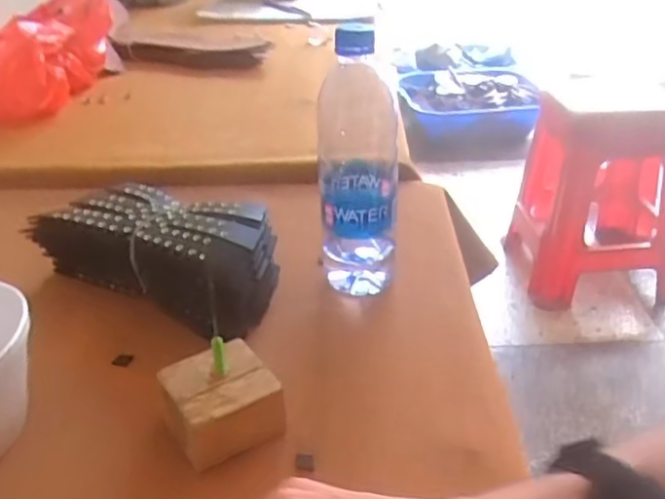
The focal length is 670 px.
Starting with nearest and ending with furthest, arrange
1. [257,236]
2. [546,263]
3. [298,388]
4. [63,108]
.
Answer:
[298,388]
[257,236]
[63,108]
[546,263]

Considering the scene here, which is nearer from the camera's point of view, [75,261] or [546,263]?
[75,261]

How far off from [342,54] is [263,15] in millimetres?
1154

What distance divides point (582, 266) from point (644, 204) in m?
0.449

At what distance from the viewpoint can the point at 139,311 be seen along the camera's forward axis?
56.1 centimetres

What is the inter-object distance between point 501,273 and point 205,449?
169.7cm

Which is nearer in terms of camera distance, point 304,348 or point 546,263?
point 304,348

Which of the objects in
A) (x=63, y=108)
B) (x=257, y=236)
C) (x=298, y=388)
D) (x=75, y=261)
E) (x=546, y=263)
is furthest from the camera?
(x=546, y=263)

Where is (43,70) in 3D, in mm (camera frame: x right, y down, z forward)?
(-398, -247, 944)

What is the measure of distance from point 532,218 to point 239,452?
5.882 ft

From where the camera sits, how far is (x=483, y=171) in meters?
2.841

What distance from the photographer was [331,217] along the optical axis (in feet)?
1.787

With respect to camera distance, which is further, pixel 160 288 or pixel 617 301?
pixel 617 301

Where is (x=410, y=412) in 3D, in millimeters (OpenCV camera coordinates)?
(55, 114, 465)

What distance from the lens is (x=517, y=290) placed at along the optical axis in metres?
1.919

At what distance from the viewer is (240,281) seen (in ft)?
1.722

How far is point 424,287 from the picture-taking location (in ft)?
2.010

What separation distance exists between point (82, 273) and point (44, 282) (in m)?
0.040

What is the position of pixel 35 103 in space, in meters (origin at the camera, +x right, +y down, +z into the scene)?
(-0.410, -0.202, 0.948)

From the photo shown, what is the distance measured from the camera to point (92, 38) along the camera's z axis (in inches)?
44.82

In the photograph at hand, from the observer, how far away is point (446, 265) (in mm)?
664

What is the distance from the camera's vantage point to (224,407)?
0.413 metres

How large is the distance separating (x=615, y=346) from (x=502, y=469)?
1.398m
